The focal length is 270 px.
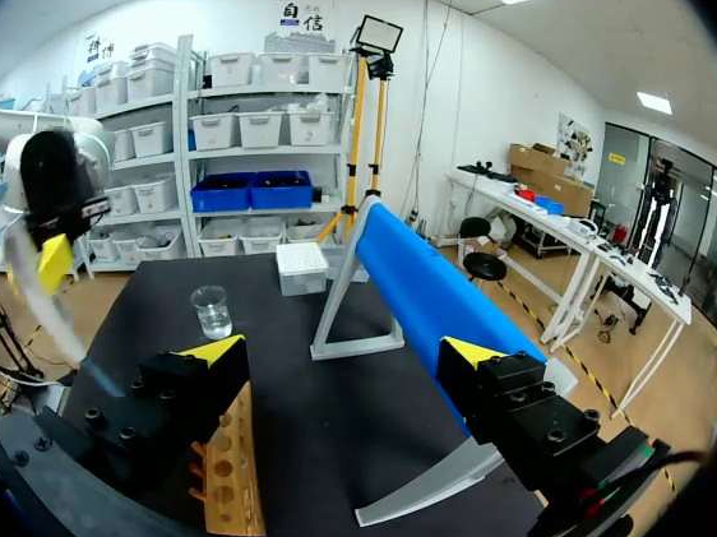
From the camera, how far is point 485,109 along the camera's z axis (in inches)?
92.23

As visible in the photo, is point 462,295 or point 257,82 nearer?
point 462,295

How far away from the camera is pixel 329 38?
1.64m

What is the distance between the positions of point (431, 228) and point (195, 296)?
2765 millimetres

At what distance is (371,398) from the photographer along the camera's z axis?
1.231 ft

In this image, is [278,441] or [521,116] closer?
[278,441]

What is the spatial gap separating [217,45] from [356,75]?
1267 mm

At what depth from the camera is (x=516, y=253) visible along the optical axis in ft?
8.93

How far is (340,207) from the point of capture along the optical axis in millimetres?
1910

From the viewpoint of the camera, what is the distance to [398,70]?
1.94 metres

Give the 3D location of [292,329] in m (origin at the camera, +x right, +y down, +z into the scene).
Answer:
(-0.123, 0.117, 0.490)

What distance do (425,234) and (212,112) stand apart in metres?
2.43

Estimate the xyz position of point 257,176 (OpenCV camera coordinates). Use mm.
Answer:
(-824, -740, 1990)

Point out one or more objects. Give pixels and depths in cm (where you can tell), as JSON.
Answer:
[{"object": "white tip box", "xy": [303, 268], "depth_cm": 56.5}, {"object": "beaker", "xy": [209, 311]}, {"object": "rack", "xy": [231, 476]}]

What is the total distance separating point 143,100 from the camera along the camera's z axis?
1.07 m

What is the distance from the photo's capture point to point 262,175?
2020 millimetres

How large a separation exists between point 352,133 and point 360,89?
0.960 feet
